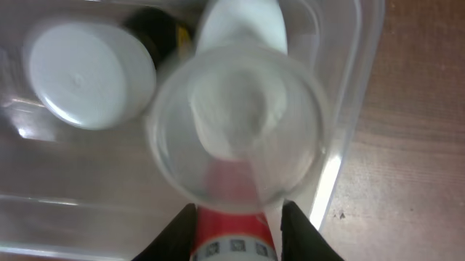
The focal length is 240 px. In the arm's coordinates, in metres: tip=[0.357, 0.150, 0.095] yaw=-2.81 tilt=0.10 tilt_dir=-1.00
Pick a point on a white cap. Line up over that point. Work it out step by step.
White cap: pixel (89, 75)
Going straight down, the gripper lands at: (234, 130)
Gap right in the picture ~ -0.038 m
Gap up in the picture ~ 0.058 m
Picture right, in the arm's axes = (cos(yaw), sin(yaw)) = (cos(-2.81), sin(-2.81)) = (-0.946, -0.326)
Picture up, in the arm's axes = (-sin(yaw), cos(yaw)) = (0.326, -0.946)
Move = gap right * picture right + gap up * picture up = -0.038 * (-0.946, -0.326) + 0.058 * (0.326, -0.946) = (0.055, -0.042) m
Goal = tip + move = (0.357, 0.150) + (0.055, -0.042) = (0.412, 0.108) m
Distance to move = sqrt(0.055**2 + (-0.042)**2) = 0.069 m
Already lined up (within 0.02 m)? 0.069 >= 0.02, so no
